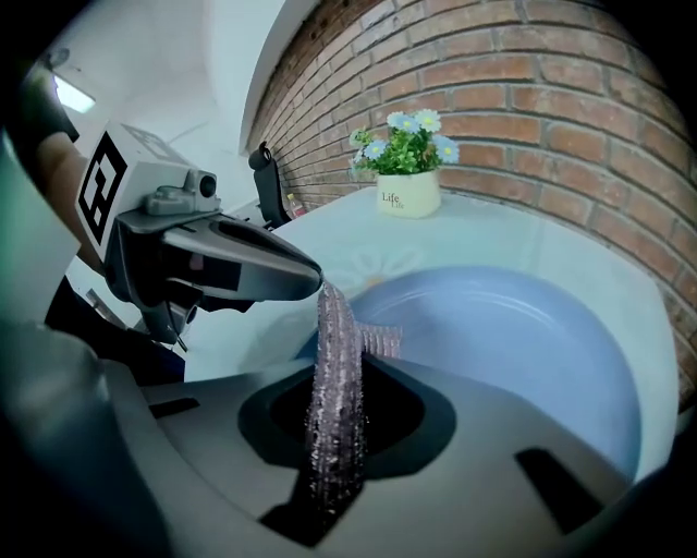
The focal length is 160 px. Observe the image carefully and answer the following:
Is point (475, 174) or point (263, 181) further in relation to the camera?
point (263, 181)

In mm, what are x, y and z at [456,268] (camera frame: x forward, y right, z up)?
(124, 89, 7)

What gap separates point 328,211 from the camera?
0.423 metres

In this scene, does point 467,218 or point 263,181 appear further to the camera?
point 263,181

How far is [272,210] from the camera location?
1178 millimetres

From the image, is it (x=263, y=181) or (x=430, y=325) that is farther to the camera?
(x=263, y=181)

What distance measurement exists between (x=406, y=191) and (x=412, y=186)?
1.2 centimetres

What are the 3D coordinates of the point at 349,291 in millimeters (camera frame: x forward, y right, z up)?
(185, -2, -17)

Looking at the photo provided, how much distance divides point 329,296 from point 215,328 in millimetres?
214

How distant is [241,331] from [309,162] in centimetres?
90.6

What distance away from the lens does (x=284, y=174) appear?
116.8 centimetres

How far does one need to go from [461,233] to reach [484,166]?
0.658 ft

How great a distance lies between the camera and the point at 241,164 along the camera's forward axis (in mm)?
1806

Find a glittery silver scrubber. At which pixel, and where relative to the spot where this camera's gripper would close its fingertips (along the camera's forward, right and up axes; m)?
(332, 415), offset (-0.055, 0.000, 0.000)

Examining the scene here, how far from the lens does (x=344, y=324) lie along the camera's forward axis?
9.1cm

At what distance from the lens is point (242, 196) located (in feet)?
6.261

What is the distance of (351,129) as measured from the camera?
0.447 meters

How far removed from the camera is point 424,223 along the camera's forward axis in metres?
0.257
